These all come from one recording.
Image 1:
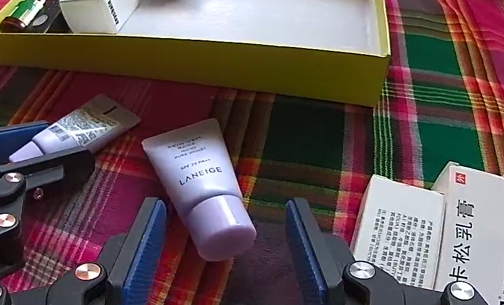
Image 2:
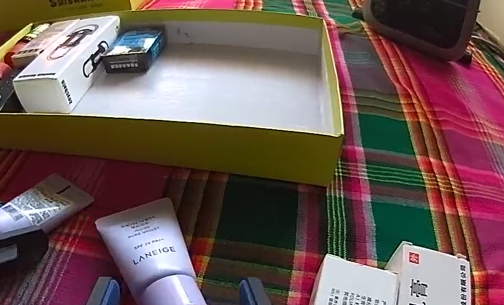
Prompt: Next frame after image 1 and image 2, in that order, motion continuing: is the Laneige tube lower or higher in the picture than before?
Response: Lower.

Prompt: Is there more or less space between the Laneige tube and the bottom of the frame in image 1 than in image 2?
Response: More.

